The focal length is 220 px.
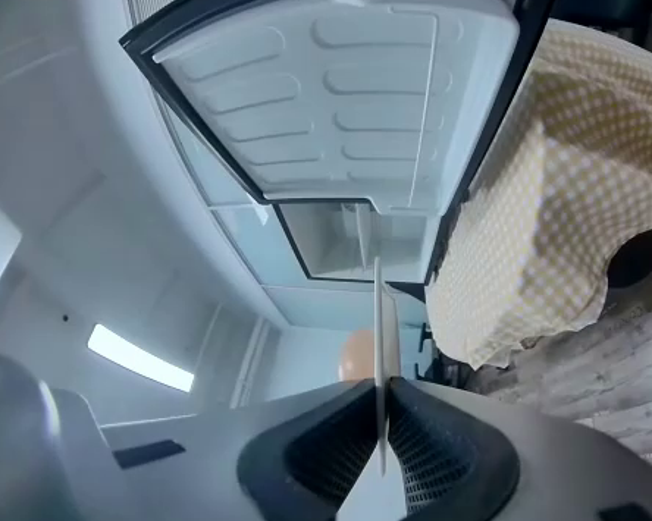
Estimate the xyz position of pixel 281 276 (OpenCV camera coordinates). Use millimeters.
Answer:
(-476, 168, 2399)

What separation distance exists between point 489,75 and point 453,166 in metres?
0.151

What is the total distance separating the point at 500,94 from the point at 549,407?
1.439 metres

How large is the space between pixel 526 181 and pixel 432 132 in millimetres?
143

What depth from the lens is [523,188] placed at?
0.200 m

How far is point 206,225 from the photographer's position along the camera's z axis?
200.9cm

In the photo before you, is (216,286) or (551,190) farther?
(216,286)

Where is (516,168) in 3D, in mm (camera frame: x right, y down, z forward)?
(243, -130, 214)

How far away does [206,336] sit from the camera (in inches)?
104.92

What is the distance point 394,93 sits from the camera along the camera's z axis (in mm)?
223

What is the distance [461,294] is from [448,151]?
12.25 inches

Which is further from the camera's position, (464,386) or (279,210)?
(464,386)

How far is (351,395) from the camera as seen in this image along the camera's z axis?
0.280ft

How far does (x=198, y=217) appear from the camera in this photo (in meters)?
1.951

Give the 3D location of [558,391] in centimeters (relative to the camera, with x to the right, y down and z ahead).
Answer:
(111.4, 66.6, 60.9)

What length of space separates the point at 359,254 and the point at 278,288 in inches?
75.74

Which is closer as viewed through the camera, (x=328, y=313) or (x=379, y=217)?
(x=379, y=217)

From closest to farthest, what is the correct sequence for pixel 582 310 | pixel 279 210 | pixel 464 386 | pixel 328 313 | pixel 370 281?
1. pixel 582 310
2. pixel 279 210
3. pixel 370 281
4. pixel 464 386
5. pixel 328 313

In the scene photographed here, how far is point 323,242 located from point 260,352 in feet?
9.276

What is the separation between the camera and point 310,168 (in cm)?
39.3

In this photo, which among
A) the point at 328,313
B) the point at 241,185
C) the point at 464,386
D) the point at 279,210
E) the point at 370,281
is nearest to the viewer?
the point at 241,185

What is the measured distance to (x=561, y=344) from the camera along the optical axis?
667mm

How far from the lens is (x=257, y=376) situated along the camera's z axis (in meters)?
3.170
